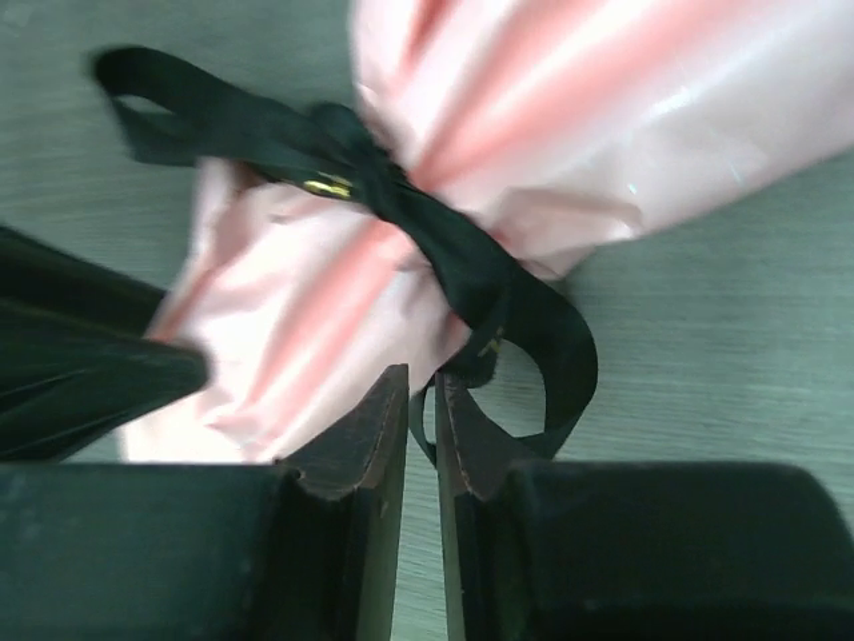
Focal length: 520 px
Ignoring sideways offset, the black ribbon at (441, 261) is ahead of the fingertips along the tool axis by 0.030 metres.
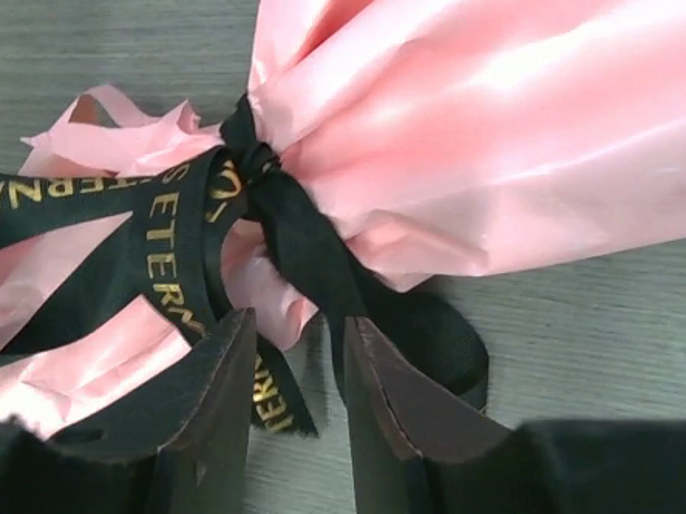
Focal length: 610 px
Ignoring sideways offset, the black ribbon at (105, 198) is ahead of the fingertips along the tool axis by 0.044 metres.
